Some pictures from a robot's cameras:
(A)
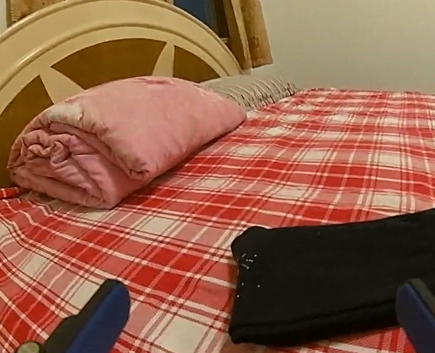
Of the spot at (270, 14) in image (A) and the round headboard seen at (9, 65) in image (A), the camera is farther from the spot at (270, 14) in image (A).
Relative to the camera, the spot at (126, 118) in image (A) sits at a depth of 0.61m.
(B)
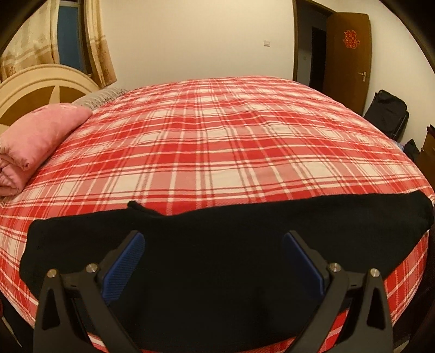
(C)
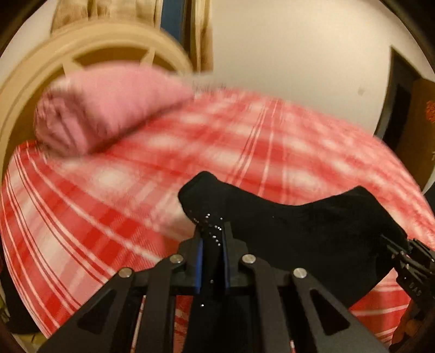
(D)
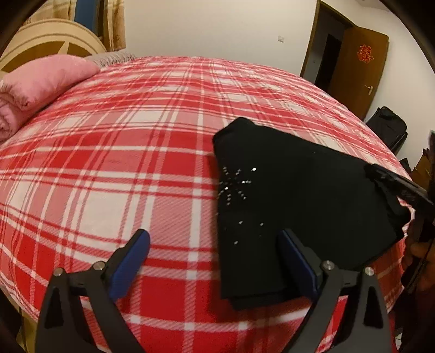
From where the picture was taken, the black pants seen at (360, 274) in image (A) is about 0.29m away.
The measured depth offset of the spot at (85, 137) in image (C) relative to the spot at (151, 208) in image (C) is 0.06m.
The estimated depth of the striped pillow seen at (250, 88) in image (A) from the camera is 1.25m.
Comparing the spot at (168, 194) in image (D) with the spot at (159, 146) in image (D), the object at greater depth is the spot at (159, 146) in image (D).
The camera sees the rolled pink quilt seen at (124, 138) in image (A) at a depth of 0.58m.
